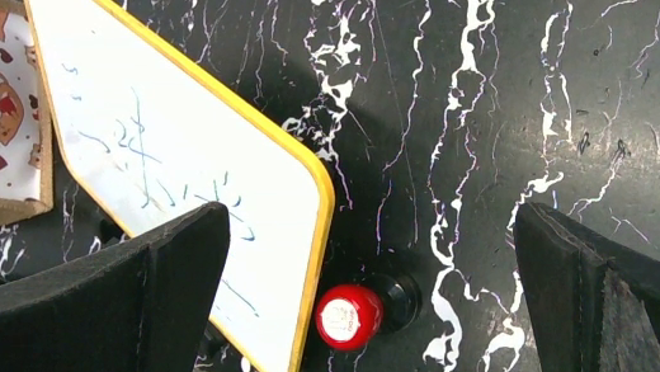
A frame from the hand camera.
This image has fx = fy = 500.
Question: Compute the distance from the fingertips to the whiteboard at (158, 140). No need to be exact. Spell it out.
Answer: twenty-one centimetres

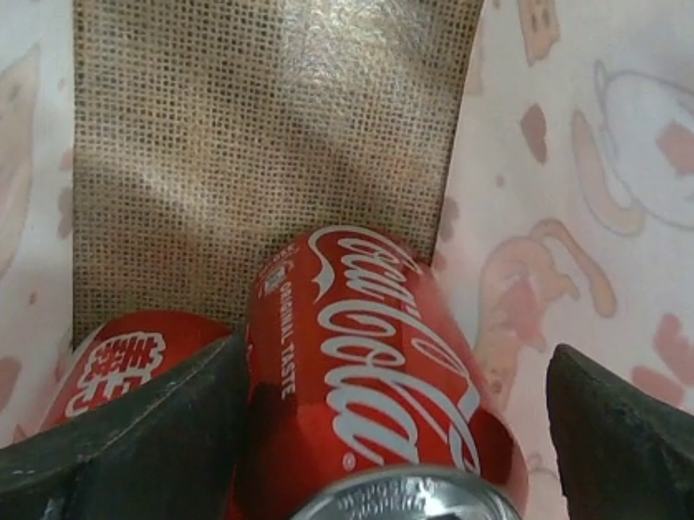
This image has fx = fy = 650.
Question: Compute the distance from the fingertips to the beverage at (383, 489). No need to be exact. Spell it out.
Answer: four centimetres

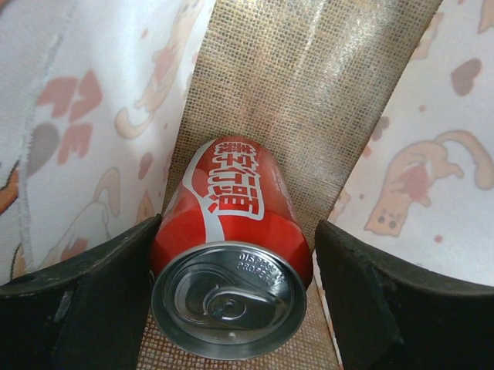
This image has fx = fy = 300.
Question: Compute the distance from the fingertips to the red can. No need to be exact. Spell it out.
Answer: five centimetres

